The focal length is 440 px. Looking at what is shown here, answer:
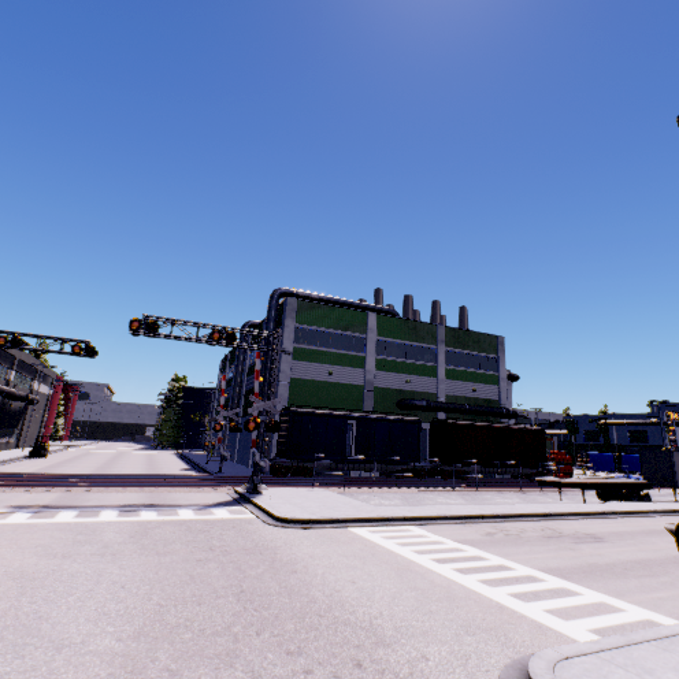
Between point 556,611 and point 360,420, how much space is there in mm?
28412

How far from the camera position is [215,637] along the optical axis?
7.56 meters

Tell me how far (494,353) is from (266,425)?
3073 centimetres

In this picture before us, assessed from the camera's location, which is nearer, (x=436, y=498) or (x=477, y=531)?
(x=477, y=531)

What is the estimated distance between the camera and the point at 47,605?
8.68 m

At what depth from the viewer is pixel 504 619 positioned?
8.64 meters

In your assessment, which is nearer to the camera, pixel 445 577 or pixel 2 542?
pixel 445 577

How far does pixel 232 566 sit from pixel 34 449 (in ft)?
146

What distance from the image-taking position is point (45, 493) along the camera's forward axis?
2282 centimetres

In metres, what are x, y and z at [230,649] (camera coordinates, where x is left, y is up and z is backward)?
(1.64, -4.78, -7.15)

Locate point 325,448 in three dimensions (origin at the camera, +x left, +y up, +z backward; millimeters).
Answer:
(931, -8016, -32788)

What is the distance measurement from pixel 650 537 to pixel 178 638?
18708 mm

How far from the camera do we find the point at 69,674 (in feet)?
20.8

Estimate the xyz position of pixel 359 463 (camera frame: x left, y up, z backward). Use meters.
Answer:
(-1.62, -9.36, -33.56)

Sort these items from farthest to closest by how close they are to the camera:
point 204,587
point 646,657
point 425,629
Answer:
1. point 204,587
2. point 425,629
3. point 646,657

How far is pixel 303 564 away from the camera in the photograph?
11945 mm

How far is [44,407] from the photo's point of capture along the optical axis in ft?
224

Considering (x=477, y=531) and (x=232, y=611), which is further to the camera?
(x=477, y=531)

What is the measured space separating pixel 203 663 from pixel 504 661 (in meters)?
4.53

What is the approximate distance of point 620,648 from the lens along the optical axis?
22.6ft

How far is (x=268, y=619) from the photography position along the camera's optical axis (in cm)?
833

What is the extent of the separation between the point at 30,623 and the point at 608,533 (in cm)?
1970

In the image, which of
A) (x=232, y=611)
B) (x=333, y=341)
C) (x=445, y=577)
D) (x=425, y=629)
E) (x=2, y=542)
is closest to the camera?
(x=425, y=629)
